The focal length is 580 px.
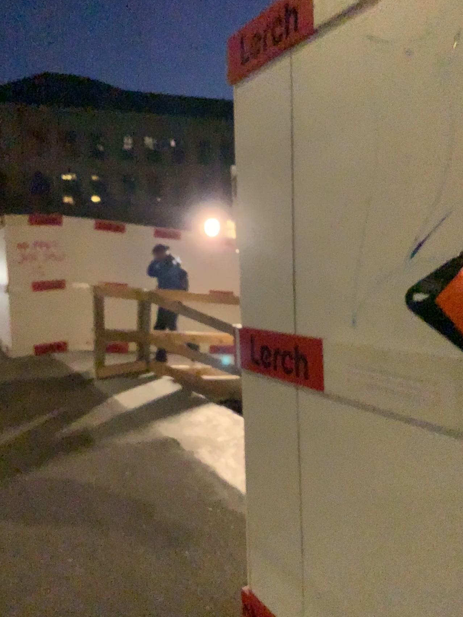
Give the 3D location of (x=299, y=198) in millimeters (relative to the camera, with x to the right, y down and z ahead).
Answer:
(117, -190, 1005)

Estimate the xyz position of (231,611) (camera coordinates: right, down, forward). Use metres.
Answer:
(0.00, 1.14, 2.24)

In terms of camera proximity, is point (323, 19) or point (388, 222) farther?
point (388, 222)

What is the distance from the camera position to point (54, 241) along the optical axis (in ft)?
3.20

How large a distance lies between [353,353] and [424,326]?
27 cm

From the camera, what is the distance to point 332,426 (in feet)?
3.30

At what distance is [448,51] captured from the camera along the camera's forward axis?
1.12 meters

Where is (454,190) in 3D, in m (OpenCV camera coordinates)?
(0.43, -0.23, 1.14)

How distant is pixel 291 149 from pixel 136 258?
33cm

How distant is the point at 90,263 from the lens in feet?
3.26

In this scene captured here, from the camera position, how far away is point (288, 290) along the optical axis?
1.04 m

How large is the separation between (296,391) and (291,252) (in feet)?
0.82

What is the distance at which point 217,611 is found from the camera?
2223 millimetres

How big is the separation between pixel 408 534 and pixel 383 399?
0.72 ft

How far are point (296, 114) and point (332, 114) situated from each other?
0.06 meters

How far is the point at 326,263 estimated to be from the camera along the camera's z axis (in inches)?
40.3

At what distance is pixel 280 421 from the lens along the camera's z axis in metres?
1.12

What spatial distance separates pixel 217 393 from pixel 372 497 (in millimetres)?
306

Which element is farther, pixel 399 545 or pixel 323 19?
pixel 399 545

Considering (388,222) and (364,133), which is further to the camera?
(388,222)

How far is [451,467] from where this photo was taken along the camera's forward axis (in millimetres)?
970
